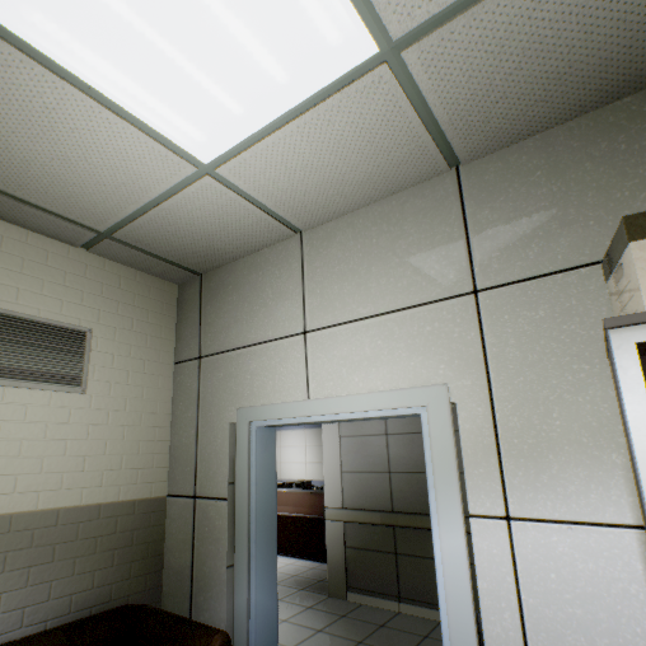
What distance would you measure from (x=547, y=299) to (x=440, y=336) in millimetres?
469

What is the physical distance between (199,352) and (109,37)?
6.66 feet

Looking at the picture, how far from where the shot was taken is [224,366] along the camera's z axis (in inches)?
112

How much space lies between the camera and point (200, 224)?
8.37 feet

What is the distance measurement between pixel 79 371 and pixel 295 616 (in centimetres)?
401

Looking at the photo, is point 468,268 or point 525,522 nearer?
point 525,522

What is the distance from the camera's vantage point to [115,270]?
2936mm

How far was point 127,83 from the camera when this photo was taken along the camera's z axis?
1.60 m

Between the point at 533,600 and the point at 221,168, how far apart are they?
234 centimetres

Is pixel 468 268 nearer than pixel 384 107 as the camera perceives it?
No

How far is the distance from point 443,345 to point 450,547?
908mm

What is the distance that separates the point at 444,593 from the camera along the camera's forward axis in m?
1.74

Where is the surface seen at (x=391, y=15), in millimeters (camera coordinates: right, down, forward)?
(219, -1014, 1448)

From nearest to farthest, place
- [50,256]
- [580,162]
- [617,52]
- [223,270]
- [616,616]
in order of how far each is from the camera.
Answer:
[616,616] → [617,52] → [580,162] → [50,256] → [223,270]

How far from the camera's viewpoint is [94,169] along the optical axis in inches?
79.9

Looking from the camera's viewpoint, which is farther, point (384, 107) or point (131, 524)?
point (131, 524)

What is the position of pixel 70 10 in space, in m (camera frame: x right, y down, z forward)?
(-0.82, -1.01, 1.34)

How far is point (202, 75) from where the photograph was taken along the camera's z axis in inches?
62.8

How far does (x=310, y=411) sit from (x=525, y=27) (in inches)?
74.3

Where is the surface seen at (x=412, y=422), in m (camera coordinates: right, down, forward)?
(1.14, 1.31, 5.28)

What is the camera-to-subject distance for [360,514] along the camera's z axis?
530cm

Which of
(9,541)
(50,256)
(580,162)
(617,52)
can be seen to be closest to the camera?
(617,52)

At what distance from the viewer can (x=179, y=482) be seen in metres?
2.83
